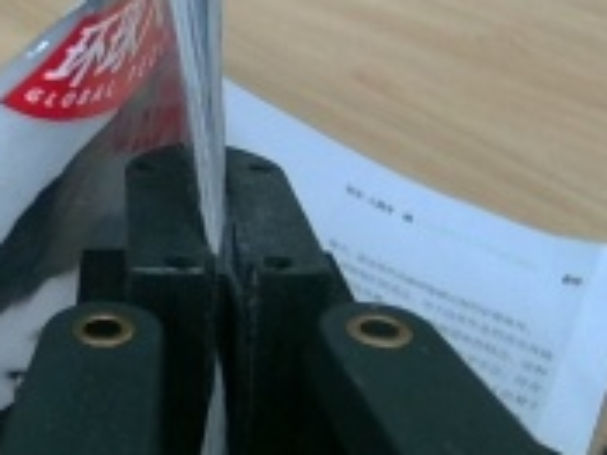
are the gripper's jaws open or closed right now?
they're closed together, pinching the edge of something shiny and clear.
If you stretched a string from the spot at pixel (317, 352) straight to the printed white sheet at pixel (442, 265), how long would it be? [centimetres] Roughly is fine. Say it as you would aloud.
Eighteen centimetres.
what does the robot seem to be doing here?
gripping or lifting a plastic package
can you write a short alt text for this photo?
a black gripper pinches a shiny plastic package with a red label, with a printed page on a wooden surface behind it.
